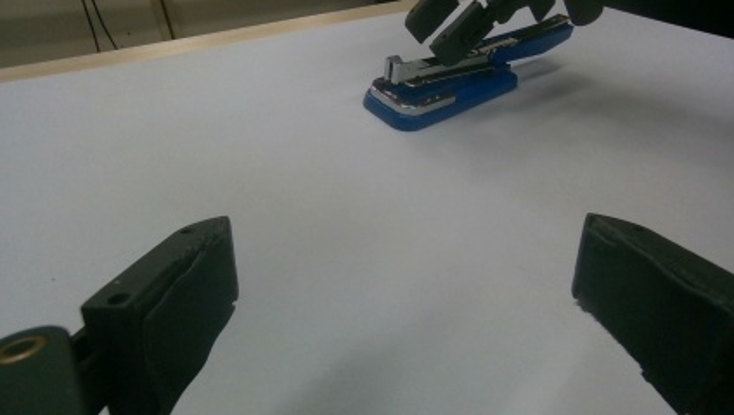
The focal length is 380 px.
From the camera's point of view, is pixel (250, 199) or the stapler located at (450, 82) farther away? the stapler located at (450, 82)
Estimate depth: pixel (30, 303). 158 millimeters
Distance from camera to pixel (232, 64) minus distance to pixel (173, 358): what is it? 265 millimeters
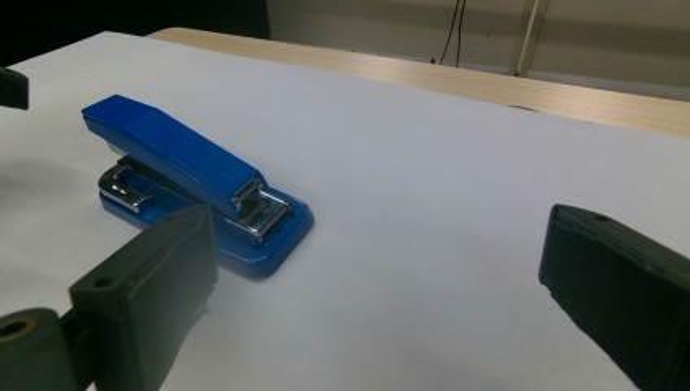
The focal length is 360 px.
From the camera's point of view, is pixel (593, 74) or pixel (516, 325) farther away? pixel (593, 74)
Estimate depth: the stapler located at (178, 163). 169 millimeters
Distance from camera to pixel (467, 225) minus distance to pixel (436, 318): what is it? 37 millimeters
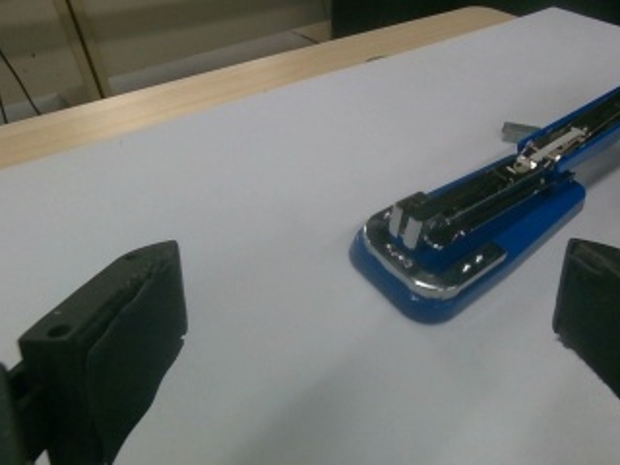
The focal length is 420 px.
From the camera's point of view, is the stapler located at (477, 219) or pixel (252, 425) farther away? the stapler located at (477, 219)
Estimate depth: pixel (400, 270). 172 millimeters
Distance from camera to pixel (549, 247) minus distance to pixel (276, 390): what is it? 52 millimeters
